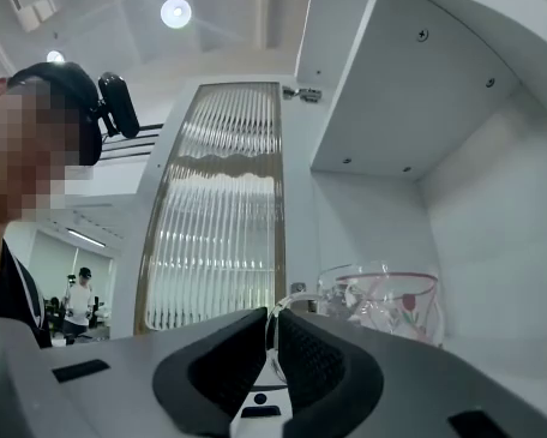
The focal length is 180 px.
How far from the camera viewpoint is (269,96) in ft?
1.249

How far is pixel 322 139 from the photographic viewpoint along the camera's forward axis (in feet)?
0.780

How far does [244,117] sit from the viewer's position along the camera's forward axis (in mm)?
351

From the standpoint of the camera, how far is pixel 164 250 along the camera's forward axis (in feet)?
0.781

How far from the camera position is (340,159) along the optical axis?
27.2 cm

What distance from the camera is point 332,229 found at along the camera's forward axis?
0.859 ft

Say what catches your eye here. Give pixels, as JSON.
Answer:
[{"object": "cup", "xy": [389, 298]}]

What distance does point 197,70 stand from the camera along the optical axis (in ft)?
6.903

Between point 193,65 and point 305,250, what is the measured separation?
3112mm

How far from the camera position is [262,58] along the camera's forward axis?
257.2cm

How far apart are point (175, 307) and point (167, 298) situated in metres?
0.018

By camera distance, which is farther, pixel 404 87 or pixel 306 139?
pixel 306 139

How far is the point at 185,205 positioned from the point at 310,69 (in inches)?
17.63

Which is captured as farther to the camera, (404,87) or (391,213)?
(391,213)

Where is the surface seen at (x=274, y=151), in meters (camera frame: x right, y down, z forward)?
(0.001, -0.120, 0.313)

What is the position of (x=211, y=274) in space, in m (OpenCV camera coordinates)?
(-0.083, 0.074, 0.230)

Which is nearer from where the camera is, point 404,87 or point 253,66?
point 404,87

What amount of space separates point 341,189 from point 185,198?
0.835 ft
